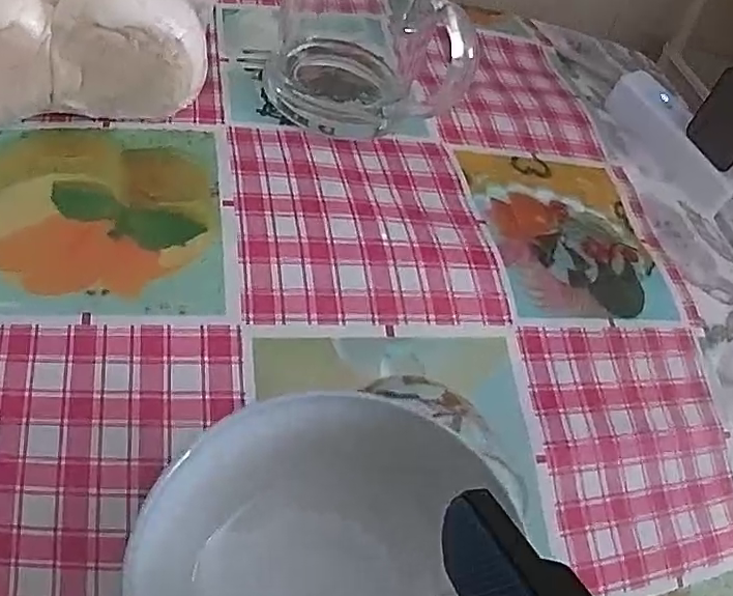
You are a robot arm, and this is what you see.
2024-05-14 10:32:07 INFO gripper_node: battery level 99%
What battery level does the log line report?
The log line reports a battery level of 99%.
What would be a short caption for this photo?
Table set with dishes and bread
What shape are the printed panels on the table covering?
Roughly square
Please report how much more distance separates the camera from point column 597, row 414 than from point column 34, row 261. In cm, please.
Relative to point column 34, row 261, point column 597, row 414 is further back by 4.1 cm.
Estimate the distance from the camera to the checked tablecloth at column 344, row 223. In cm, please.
The distance from the camera to the checked tablecloth at column 344, row 223 is 29.4 cm.
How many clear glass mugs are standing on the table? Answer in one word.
One
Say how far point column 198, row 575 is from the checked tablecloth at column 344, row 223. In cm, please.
distance from point column 198, row 575 to the checked tablecloth at column 344, row 223 is roughly 17.6 cm
